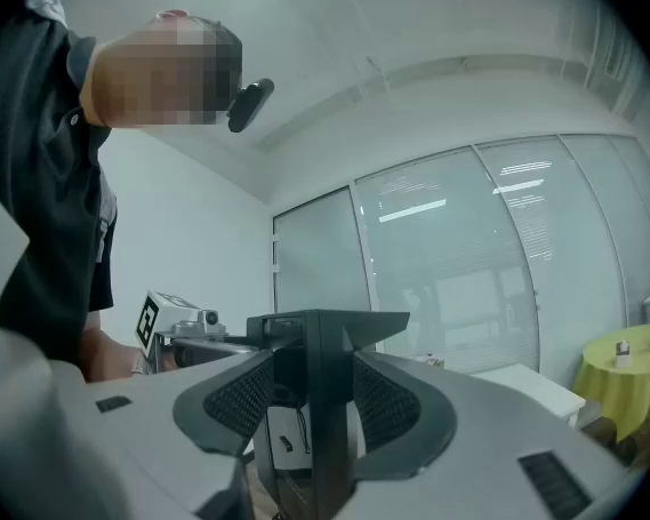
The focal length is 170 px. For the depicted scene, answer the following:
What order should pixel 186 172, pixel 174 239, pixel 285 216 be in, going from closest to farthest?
1. pixel 174 239
2. pixel 186 172
3. pixel 285 216

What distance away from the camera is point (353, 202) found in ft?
4.667

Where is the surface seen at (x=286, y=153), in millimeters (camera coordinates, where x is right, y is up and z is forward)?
(-483, 1381, 2002)

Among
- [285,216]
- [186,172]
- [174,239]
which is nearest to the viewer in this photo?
[174,239]

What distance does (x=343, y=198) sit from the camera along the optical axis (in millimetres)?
1503

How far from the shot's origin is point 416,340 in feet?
3.318

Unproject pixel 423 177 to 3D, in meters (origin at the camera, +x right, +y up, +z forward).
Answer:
(0.779, 0.646, 1.208)

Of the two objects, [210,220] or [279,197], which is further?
[279,197]

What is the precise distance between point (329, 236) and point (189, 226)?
1117 mm

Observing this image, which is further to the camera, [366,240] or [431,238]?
[366,240]

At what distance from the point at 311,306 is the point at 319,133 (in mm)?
1962

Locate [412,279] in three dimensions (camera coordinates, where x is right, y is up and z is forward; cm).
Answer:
(59.8, -12.9, 111.2)

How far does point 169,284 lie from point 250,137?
1935 mm

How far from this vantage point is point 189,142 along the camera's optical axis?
3.848ft

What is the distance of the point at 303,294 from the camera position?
147.4 cm

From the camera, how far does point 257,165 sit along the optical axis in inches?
78.82

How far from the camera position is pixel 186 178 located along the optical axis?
1.053 meters

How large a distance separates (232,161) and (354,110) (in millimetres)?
1530

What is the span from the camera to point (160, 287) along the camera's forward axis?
0.784m

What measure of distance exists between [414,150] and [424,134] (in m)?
0.221

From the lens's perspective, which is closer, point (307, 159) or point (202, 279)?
point (202, 279)

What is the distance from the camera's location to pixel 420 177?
121.7 centimetres

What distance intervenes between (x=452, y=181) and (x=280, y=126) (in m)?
1.915
